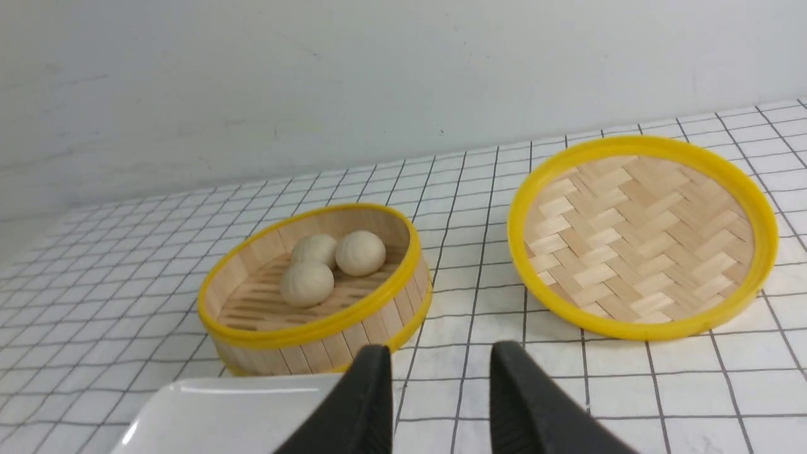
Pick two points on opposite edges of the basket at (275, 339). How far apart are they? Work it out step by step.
Actual size ~ 20.1 cm
Edges: (210, 335), (421, 254)
Size in pixels = sqrt((421 - 210)**2 + (335 - 254)**2) = 226 px
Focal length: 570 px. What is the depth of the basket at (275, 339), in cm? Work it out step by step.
Depth = focal length * actual size / size in pixels = 570 * 20.1 / 226 = 50.7 cm
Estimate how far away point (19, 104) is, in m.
0.969
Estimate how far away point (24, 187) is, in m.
1.078
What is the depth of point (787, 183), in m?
0.575
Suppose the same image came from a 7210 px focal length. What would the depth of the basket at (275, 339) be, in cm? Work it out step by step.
Depth = focal length * actual size / size in pixels = 7210 * 20.1 / 226 = 641.2 cm
